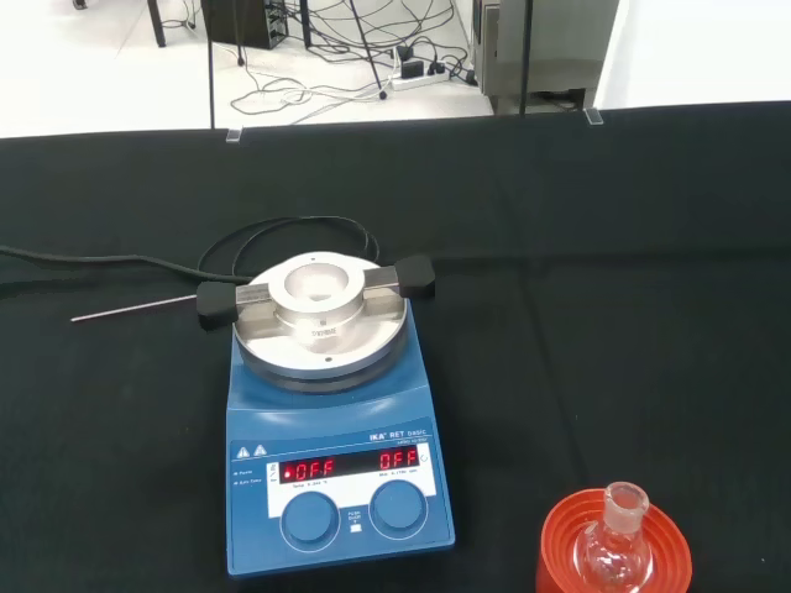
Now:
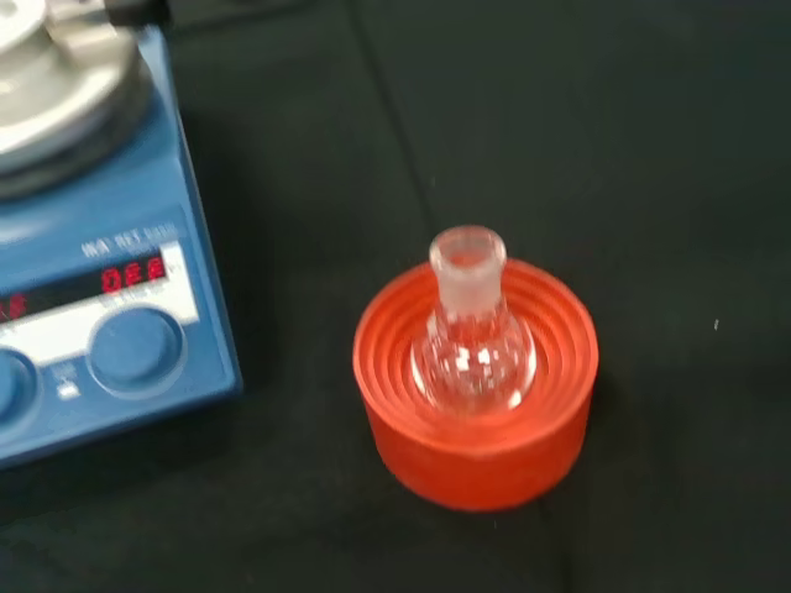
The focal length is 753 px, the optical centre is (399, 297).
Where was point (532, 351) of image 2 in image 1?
[650, 562]
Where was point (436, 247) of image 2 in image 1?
[608, 490]
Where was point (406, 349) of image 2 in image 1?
[568, 542]
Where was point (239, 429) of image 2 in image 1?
[448, 571]
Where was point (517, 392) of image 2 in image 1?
[636, 586]
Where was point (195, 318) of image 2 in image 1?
[434, 493]
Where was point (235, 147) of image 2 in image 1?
[440, 365]
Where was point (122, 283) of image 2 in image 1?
[392, 463]
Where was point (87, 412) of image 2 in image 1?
[366, 544]
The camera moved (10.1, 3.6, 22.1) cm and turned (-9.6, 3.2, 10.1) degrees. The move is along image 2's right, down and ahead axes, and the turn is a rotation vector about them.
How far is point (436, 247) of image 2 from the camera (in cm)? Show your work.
Match in image 1: (608, 490)
Lens distortion: small
With the camera's turn undone = (608, 490) rotated by (9.6, -3.2, -10.1) degrees = (577, 325)
Disparity in x = 577 − 436 = 141 px
Pixels from centre = 577 − 399 = 178 px
Depth = (focal length × move right − pixels from centre × move ahead) / disparity = (753 × 10.1 − 178 × 22.1) / 141 = (7605.3 − 3933.8) / 141 = 3671.5 / 141 = 26.0 cm
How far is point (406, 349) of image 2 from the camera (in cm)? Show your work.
Match in image 1: (568, 542)
Lens distortion: small
With the camera's turn undone = (568, 542) rotated by (9.6, -3.2, -10.1) degrees = (547, 379)
Disparity in x = 547 − 406 = 141 px
Pixels from centre = 547 − 399 = 148 px
Depth = (focal length × move right − pixels from centre × move ahead) / disparity = (753 × 10.1 − 148 × 22.1) / 141 = (7605.3 − 3270.8) / 141 = 4334.5 / 141 = 30.7 cm
